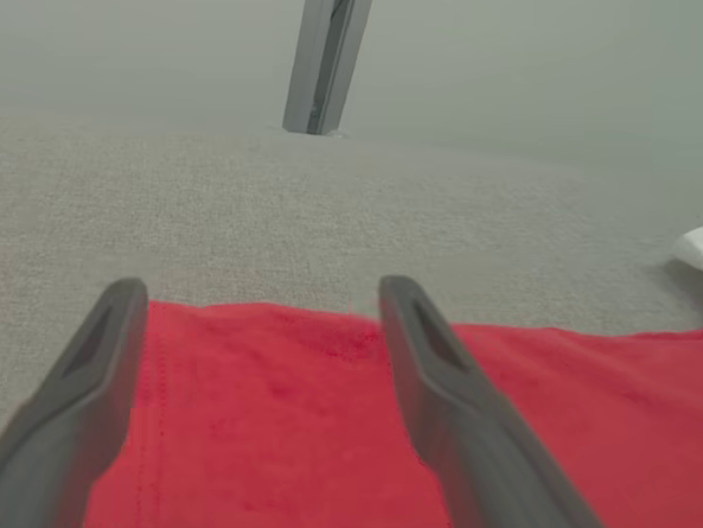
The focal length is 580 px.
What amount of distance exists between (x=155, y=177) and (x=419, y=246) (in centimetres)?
13.7

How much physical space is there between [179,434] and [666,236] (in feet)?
1.023

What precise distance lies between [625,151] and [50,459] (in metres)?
0.819

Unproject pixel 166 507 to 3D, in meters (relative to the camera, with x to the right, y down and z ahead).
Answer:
(-0.049, 0.065, 0.157)

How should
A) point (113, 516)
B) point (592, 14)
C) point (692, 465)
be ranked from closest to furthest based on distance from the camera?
1. point (113, 516)
2. point (692, 465)
3. point (592, 14)

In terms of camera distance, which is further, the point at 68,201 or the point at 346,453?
the point at 68,201

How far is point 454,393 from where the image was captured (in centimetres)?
8.2

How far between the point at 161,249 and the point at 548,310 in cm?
16.9

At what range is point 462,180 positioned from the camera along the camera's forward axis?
0.371 metres

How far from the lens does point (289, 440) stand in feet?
0.591

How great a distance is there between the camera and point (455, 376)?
0.277 feet

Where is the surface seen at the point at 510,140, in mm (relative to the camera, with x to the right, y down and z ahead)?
(191, -150, 737)

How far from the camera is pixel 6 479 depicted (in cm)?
6.3

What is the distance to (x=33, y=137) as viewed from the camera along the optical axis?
0.302 meters

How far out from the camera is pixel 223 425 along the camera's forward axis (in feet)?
0.584

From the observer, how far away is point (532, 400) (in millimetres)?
221

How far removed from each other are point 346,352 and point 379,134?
0.531 m

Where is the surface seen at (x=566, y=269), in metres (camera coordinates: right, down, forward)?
(0.103, 0.002, 0.305)

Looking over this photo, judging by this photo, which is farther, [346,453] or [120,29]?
[120,29]

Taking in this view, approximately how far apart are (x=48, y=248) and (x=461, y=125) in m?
0.572

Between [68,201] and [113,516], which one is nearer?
[113,516]

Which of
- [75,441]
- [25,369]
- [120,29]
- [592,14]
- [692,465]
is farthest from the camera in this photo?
[592,14]

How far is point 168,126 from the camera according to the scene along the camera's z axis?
355mm
